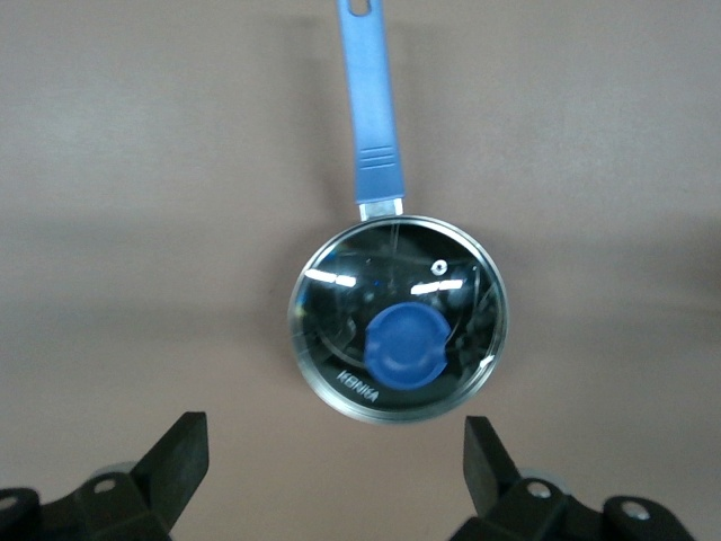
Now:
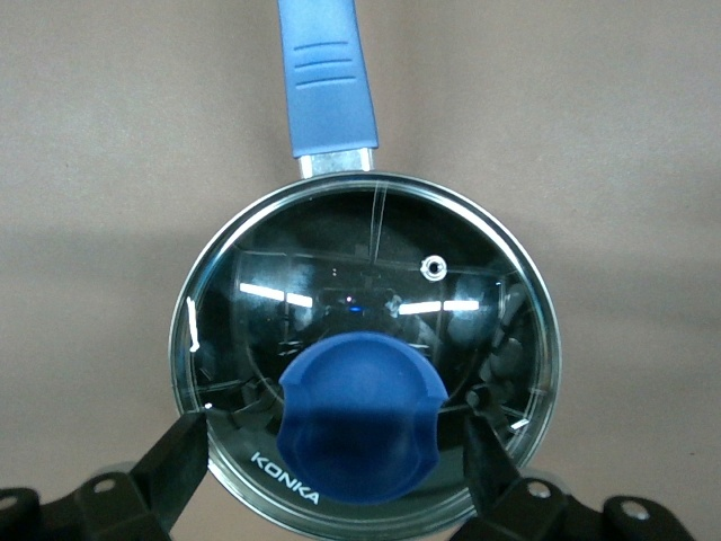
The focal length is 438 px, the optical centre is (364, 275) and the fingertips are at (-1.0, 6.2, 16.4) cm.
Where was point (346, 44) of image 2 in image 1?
[390, 146]
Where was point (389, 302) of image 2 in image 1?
[415, 286]
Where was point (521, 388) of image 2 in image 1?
[488, 336]
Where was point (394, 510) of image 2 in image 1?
[416, 404]
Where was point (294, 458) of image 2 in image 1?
[372, 365]
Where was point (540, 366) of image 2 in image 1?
[495, 319]
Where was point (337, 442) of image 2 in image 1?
[394, 356]
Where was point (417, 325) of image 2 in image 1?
[431, 298]
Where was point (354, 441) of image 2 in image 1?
[402, 359]
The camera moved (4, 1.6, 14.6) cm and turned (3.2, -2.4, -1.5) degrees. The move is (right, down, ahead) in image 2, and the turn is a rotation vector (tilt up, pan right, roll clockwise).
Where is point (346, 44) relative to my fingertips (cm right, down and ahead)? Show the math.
Match in image 1: (390, 146)
Lens distortion: small
With the camera's turn undone = (390, 146) rotated by (-3.2, 2.4, 1.5) degrees = (411, 173)
Parallax in y = 173 - 44 = 129 px
Pixels from centre = 173 - 275 = -102 px
Depth = (focal length · move down - pixels from centre · move ahead) / parallax = (438 · 1.6 - (-102) · 14.6) / 129 = (700.8 - (-1489.2)) / 129 = 2190 / 129 = 17.0 cm
Right of the camera = (x - centre x) · depth / focal length = (346 - 364) · 17.0 / 438 = -0.7 cm
Down from the camera = (y - centre y) · depth / focal length = (44 - 275) · 17.0 / 438 = -9.0 cm
Offset = (right, down, depth) - fingertips = (-0.7, -9.0, 17.0) - (-1.0, 6.2, 16.4) = (0.3, -15.2, 0.6) cm
Between the fingers? no
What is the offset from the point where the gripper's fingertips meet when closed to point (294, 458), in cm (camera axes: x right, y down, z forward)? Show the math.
Match in image 1: (372, 365)
Lens distortion: small
With the camera's turn undone = (372, 365) rotated by (-3.2, 2.4, 1.5) degrees = (388, 391)
Parallax in x = 388 - 294 = 94 px
Pixels from centre = 388 - 364 = 24 px
Depth = (focal length · move right - pixels from centre · move ahead) / parallax = (438 · 4 - 24 · 14.6) / 94 = (1752 - 350.4) / 94 = 1401.6 / 94 = 14.9 cm
Right of the camera = (x - centre x) · depth / focal length = (294 - 364) · 14.9 / 438 = -2.4 cm
Down from the camera = (y - centre y) · depth / focal length = (458 - 275) · 14.9 / 438 = 6.2 cm
Offset = (right, down, depth) - fingertips = (-2.4, 6.2, 14.9) - (-1.0, 6.2, 16.4) = (-1.4, 0.0, -1.5) cm
Between the fingers? yes
